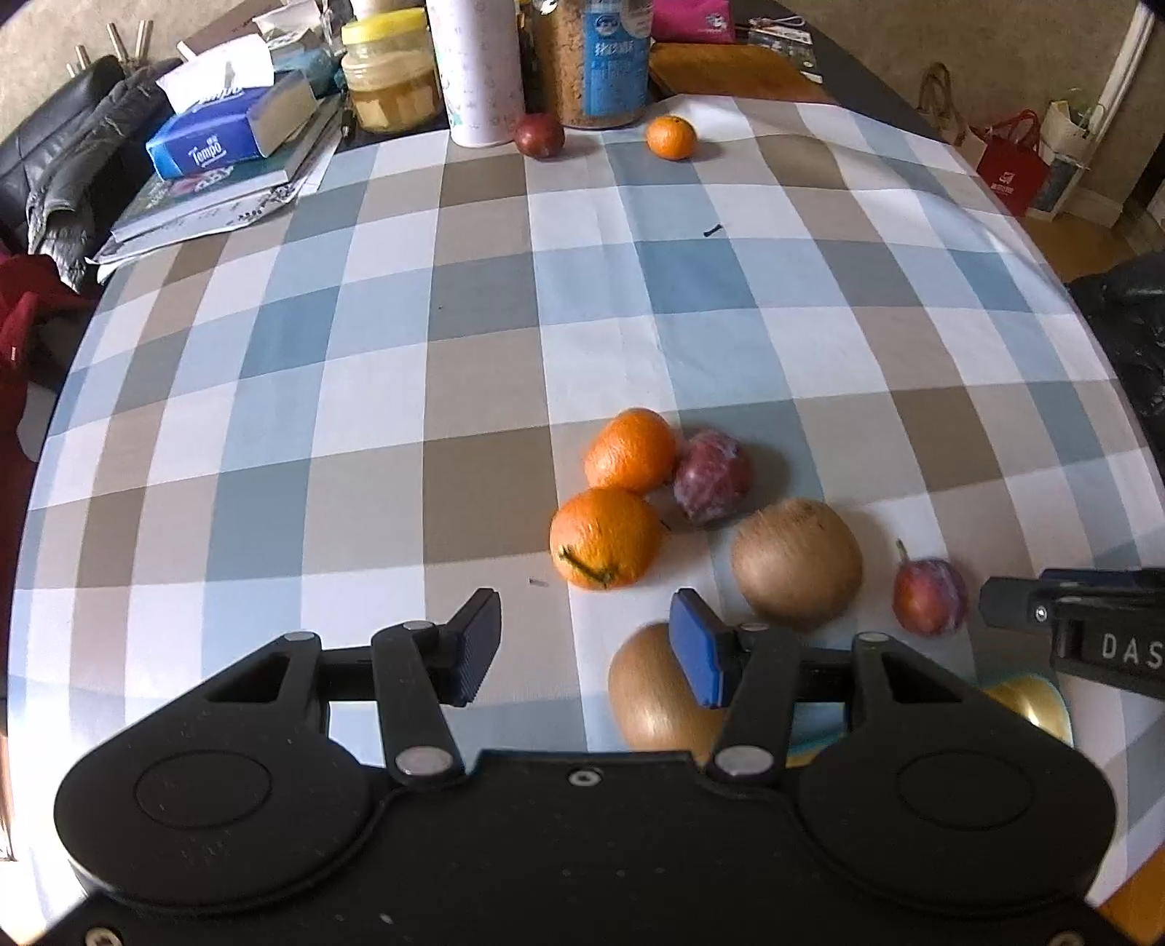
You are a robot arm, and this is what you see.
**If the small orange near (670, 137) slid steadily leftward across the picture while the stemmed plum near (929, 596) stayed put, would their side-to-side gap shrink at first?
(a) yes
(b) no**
b

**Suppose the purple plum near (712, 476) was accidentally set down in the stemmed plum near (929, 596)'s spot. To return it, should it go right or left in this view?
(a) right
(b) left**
b

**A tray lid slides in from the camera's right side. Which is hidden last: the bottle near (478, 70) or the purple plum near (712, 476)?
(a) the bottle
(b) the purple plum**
a

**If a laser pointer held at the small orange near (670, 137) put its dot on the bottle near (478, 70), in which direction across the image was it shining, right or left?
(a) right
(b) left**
b

